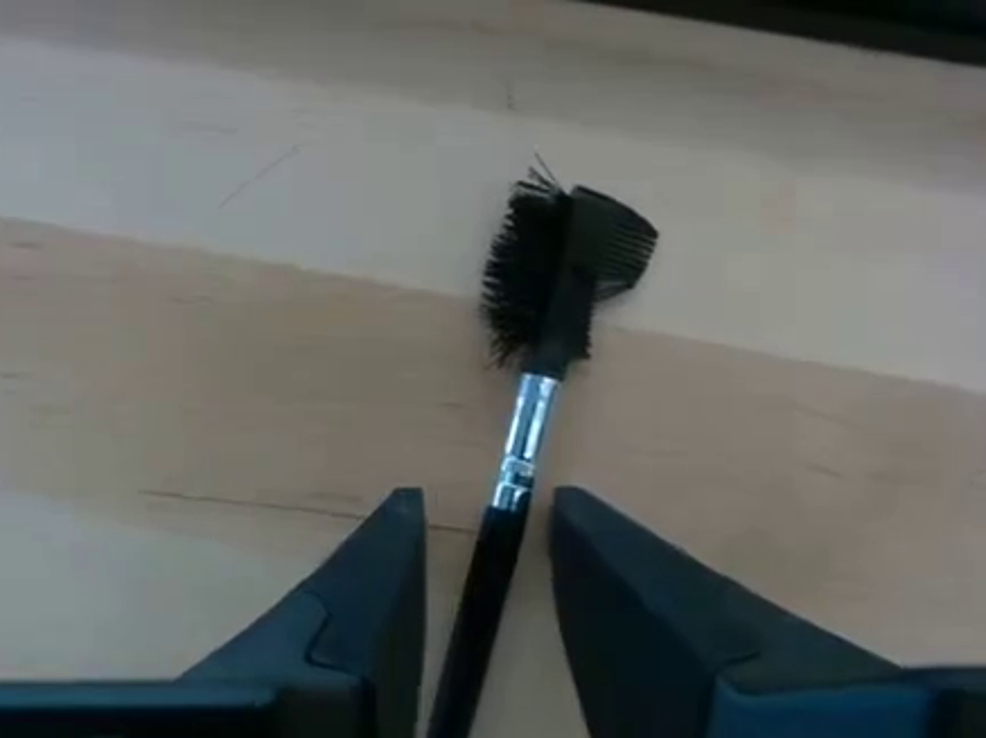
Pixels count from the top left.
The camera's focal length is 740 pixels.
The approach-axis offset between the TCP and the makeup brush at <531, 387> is 0.8 cm.
